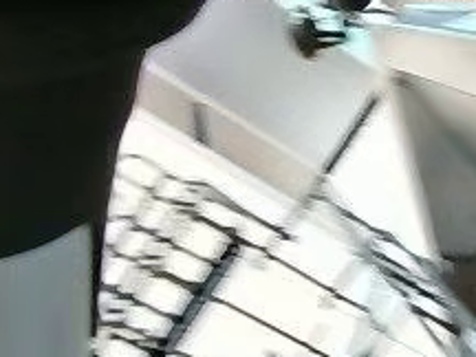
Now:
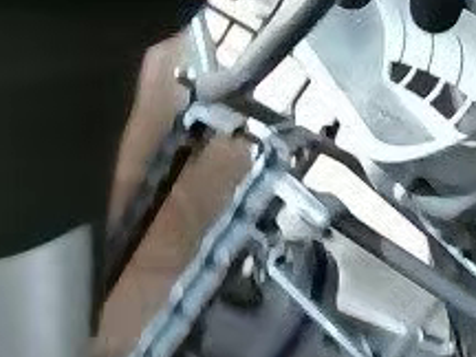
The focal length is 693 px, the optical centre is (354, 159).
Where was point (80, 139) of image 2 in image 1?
on the gripper
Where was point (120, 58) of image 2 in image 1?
on the gripper
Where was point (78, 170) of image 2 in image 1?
on the gripper
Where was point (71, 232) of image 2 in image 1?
on the gripper
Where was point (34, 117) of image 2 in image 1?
on the gripper
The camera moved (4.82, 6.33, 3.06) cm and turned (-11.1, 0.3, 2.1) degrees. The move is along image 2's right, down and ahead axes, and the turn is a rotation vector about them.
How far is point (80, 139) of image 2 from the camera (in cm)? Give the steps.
Match in image 1: it moves with the camera, so can't triangulate
Estimated depth ≈ 6.2 cm
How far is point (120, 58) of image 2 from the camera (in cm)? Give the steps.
Match in image 1: it moves with the camera, so can't triangulate
Estimated depth ≈ 5.9 cm
